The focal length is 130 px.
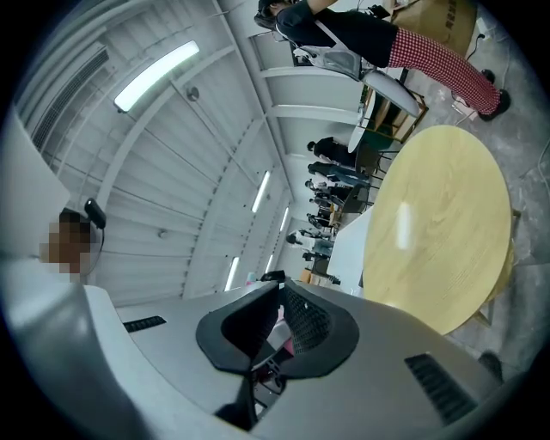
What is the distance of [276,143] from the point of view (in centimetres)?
333.9

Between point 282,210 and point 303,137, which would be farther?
point 282,210

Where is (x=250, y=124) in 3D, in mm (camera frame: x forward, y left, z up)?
(2385, 590, 1989)

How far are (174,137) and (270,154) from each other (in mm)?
2694

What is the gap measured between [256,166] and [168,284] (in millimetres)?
2985

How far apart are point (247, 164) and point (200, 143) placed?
122.6 cm

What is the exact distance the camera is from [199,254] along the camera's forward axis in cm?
190.8

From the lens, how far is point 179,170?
1.379 meters

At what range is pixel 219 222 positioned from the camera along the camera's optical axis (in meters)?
2.391

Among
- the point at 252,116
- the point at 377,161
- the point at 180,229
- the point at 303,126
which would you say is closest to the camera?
the point at 377,161

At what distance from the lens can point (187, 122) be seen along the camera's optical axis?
1.231m

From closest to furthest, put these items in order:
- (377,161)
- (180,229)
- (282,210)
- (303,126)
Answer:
1. (377,161)
2. (180,229)
3. (303,126)
4. (282,210)

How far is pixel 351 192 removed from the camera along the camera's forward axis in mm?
1527

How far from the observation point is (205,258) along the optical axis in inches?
87.84

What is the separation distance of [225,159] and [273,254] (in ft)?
9.551

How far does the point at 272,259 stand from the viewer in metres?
3.838

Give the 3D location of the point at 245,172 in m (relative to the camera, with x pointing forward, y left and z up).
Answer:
(2.448, 0.650, 0.894)

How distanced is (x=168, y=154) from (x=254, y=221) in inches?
107.61

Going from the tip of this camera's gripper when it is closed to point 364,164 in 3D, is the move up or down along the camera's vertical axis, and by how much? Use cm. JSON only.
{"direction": "up", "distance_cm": 70.9}

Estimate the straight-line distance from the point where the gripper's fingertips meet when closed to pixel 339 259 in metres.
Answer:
1.564

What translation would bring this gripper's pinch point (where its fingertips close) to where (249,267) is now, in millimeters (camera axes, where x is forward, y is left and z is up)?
(3632, 859, -1479)

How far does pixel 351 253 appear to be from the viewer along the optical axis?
108.7 cm

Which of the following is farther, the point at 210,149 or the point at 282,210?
the point at 282,210

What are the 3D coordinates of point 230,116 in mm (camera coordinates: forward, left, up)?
(1847, 826, 1760)

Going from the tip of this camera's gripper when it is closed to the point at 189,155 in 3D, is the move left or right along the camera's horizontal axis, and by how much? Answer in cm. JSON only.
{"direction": "left", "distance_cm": 118.5}

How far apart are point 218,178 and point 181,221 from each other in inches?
37.27

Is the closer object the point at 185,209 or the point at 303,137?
the point at 185,209
